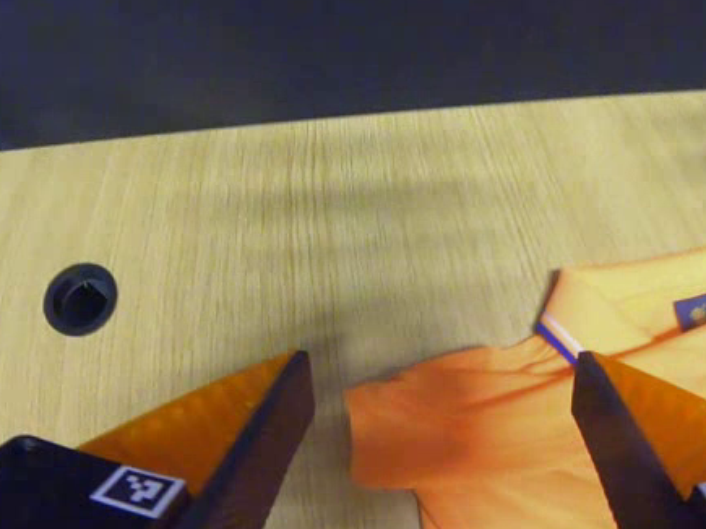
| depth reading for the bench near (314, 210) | 12.7 inches. |
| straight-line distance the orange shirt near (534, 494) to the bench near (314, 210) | 8.8 inches. |
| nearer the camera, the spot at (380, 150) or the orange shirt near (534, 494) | The orange shirt near (534, 494). |
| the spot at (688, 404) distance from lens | 4.2 inches. |
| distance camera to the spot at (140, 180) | 13.6 inches. |
